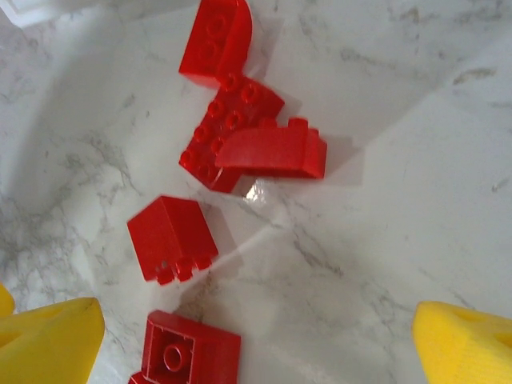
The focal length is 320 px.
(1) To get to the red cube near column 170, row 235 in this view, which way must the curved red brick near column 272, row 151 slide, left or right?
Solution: Left.
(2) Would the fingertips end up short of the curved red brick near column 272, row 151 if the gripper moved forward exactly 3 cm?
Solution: Yes.
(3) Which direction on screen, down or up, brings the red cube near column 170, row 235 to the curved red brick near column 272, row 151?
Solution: Up.
